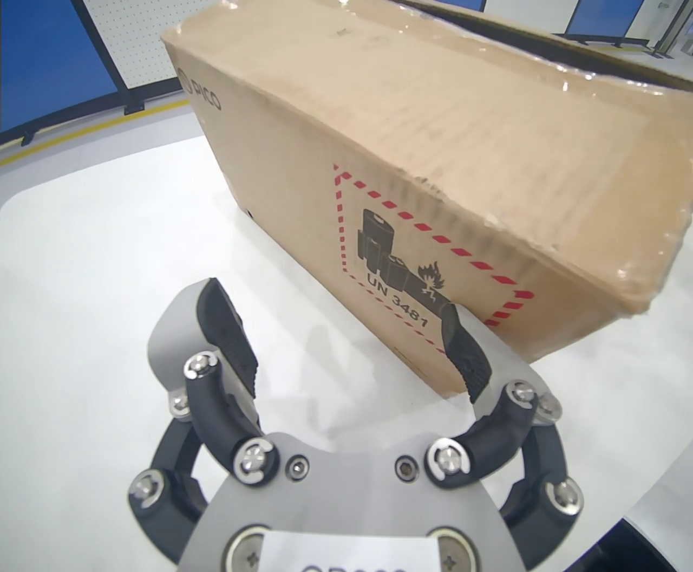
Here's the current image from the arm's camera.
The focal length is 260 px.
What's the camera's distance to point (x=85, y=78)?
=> 142.5 centimetres
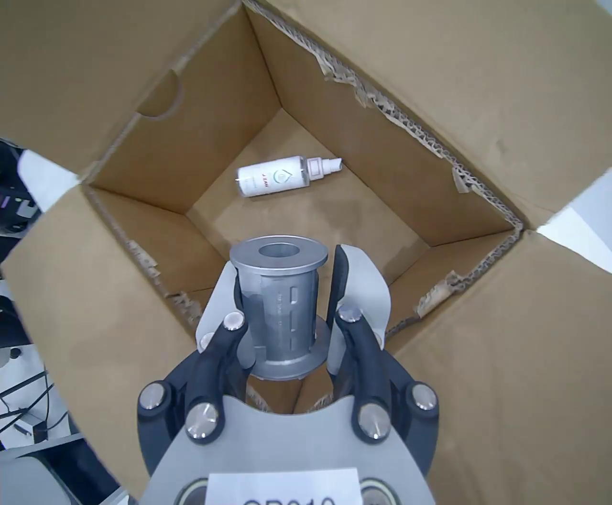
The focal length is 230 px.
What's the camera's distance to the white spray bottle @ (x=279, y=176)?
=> 29.8 centimetres
